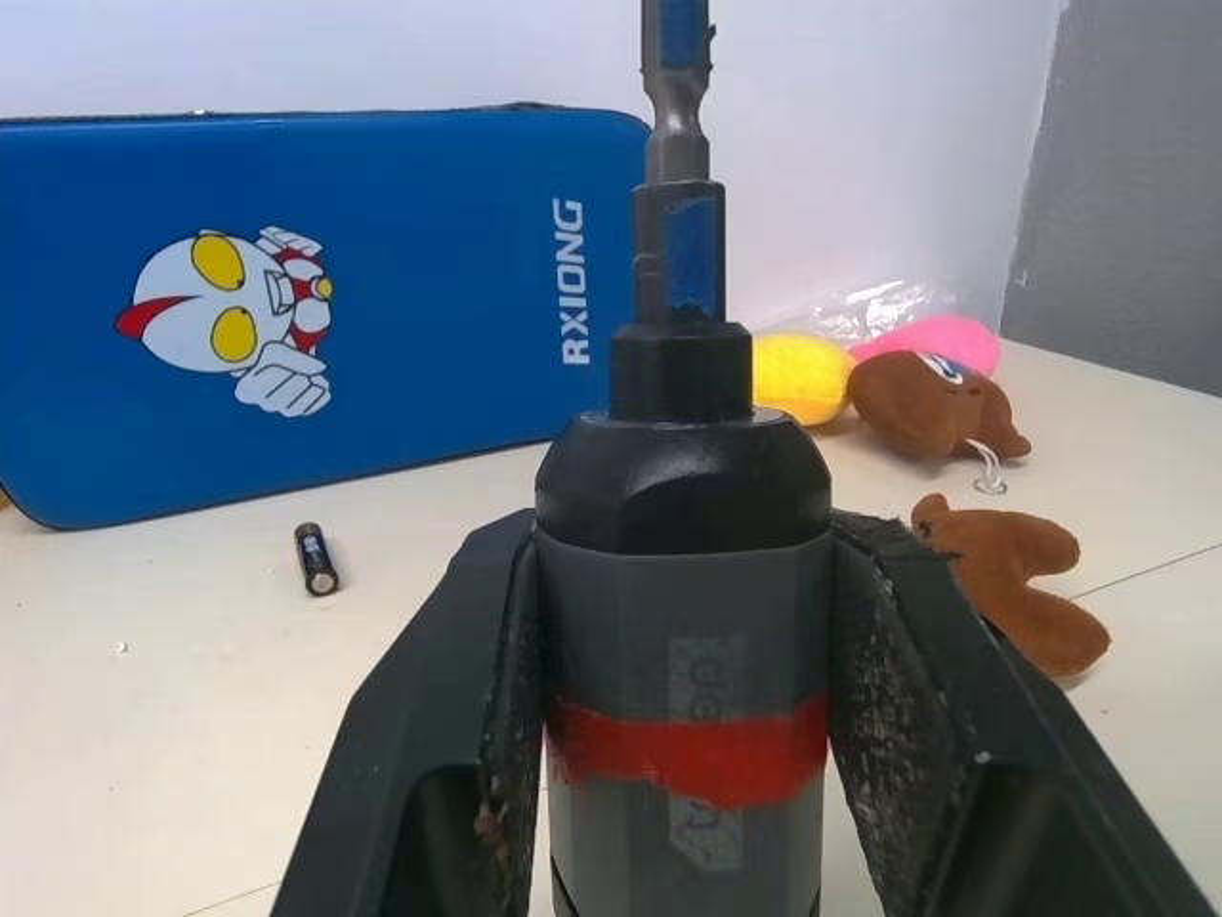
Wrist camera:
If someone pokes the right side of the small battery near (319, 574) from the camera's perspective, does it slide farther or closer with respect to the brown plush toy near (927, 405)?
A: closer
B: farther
B
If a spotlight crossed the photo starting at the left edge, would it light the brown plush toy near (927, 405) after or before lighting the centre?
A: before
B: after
B
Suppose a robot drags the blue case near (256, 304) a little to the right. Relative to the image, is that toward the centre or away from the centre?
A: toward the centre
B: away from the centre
A
